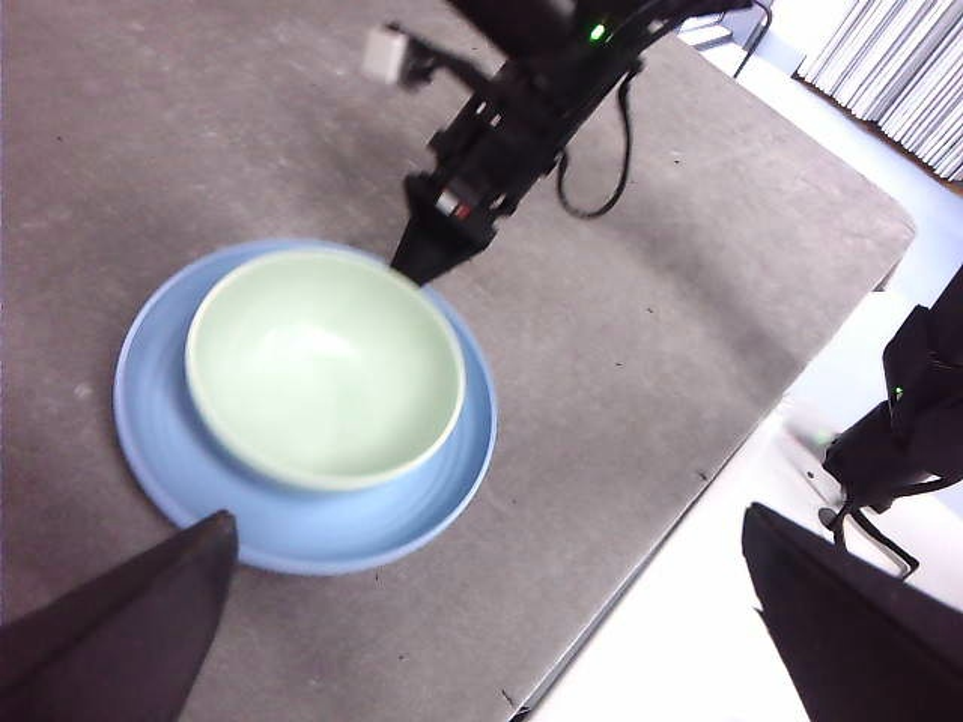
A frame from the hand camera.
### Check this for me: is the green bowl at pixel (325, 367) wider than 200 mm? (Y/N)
N

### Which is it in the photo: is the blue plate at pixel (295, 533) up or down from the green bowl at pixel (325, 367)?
down

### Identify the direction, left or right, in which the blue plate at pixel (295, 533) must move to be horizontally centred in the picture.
right

